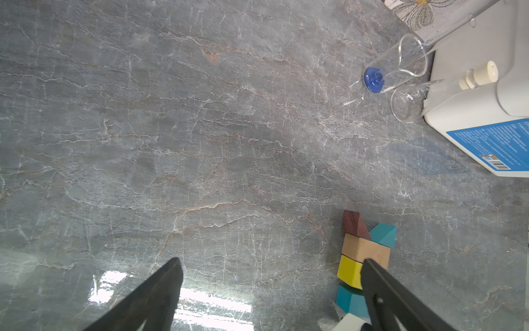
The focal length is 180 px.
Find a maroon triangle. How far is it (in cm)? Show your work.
Pixel: (353, 225)
Endpoints: (355, 235), (359, 214)
Span in pixels = √((359 − 355)² + (235 − 214)²) = 21 px
Real span ≈ 2.8 cm
Distance from the camera = focal length × real span / span in pixels = 180 × 2.8 / 21 = 24.0 cm
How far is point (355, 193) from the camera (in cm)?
28.9
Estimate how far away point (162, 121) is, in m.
0.205
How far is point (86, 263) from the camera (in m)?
0.174
